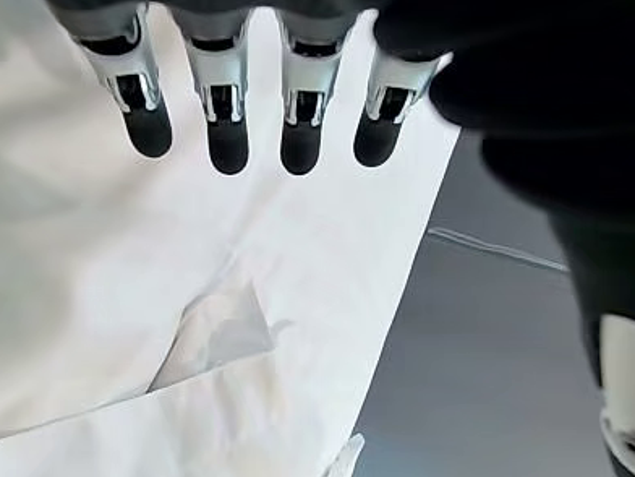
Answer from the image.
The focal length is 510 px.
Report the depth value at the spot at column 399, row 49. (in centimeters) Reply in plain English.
About 7.3 cm.

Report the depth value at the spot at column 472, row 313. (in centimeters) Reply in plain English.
About 136.5 cm.

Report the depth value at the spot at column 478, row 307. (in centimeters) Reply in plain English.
About 136.3 cm.

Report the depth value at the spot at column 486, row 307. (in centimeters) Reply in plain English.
About 135.9 cm.

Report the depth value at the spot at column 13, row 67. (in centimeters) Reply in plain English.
About 15.9 cm.

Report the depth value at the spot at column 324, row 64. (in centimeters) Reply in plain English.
About 14.1 cm.

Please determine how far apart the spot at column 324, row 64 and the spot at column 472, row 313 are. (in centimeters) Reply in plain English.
Around 131.6 cm, point to point.

